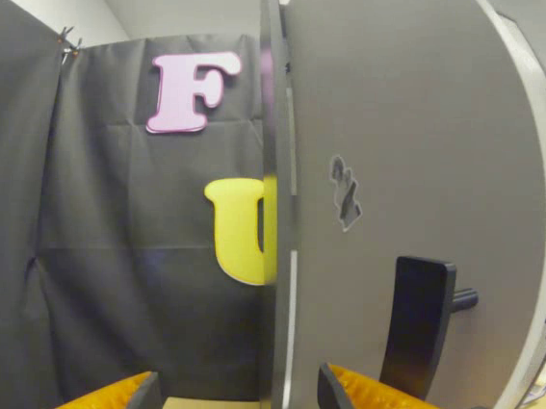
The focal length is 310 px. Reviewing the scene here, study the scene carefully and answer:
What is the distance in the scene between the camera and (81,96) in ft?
2.692

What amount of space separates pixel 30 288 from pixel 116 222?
13.85 inches

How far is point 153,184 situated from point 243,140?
30.1 cm

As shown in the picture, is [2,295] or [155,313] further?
[155,313]

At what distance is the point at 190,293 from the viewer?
0.810 m

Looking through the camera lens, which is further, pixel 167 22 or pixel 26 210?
pixel 167 22

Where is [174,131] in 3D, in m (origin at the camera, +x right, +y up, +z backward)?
(-0.291, 0.254, -0.870)

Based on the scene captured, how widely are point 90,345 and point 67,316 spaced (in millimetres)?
120

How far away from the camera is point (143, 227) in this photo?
80.9 centimetres

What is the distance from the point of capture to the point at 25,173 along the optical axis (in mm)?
675

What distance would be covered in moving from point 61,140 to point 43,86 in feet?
0.801

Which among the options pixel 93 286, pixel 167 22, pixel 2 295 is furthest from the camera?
pixel 167 22

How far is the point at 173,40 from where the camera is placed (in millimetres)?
927

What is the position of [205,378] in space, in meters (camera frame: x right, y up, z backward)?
(-0.196, -0.613, -0.794)

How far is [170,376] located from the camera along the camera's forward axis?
777 mm

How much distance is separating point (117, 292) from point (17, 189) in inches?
17.73

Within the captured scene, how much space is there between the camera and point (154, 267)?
2.632 feet

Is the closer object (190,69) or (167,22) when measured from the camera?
(190,69)

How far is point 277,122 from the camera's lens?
1.105 ft

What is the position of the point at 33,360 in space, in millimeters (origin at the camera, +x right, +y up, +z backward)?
(-668, -499, -561)

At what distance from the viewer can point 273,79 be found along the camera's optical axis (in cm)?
34.5

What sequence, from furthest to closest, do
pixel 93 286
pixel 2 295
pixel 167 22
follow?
pixel 167 22 > pixel 93 286 > pixel 2 295

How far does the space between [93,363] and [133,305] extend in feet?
0.867
